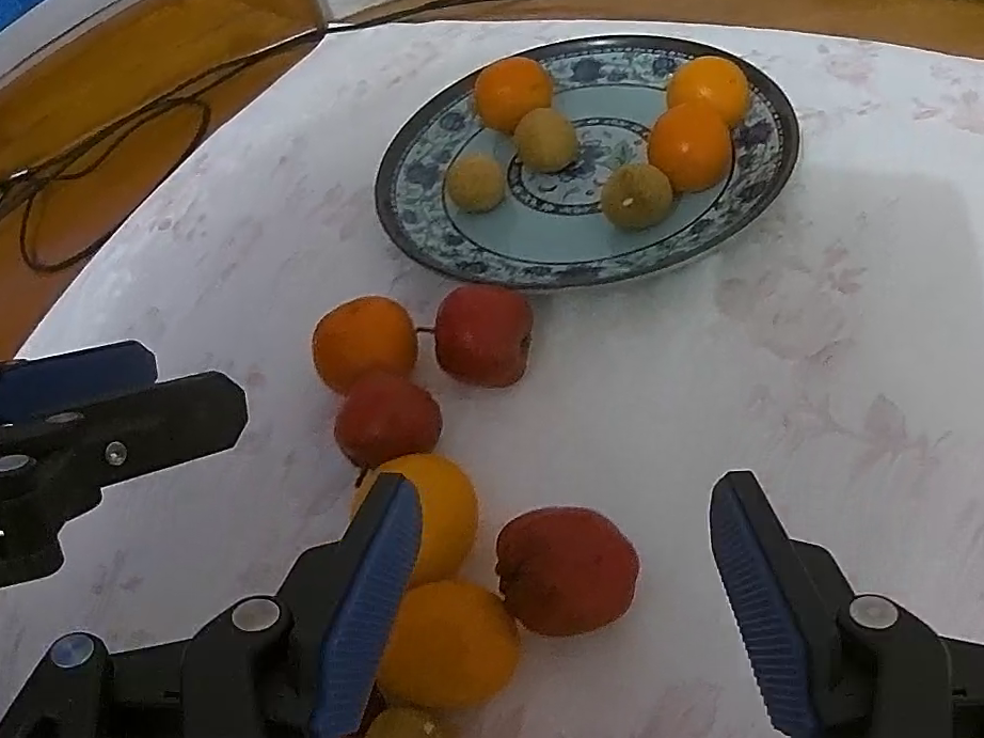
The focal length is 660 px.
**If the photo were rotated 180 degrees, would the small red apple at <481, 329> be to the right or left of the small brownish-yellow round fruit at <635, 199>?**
Right.

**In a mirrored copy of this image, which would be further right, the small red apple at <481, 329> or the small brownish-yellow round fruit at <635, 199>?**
The small red apple.

